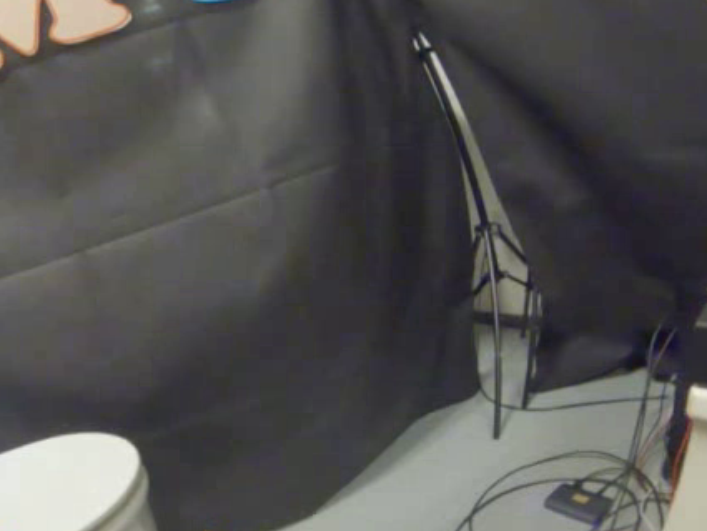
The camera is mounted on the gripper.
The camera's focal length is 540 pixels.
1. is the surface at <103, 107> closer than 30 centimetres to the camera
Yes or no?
No.
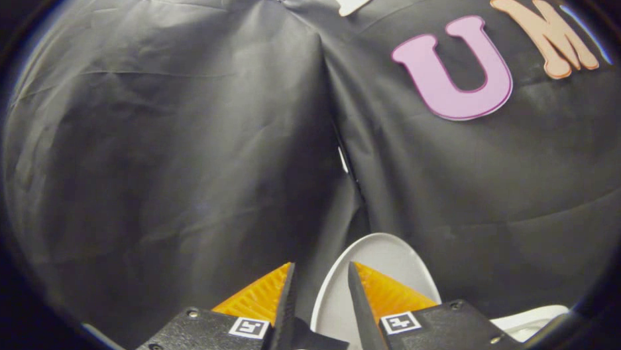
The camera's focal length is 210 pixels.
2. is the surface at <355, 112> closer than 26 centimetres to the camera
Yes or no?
No.
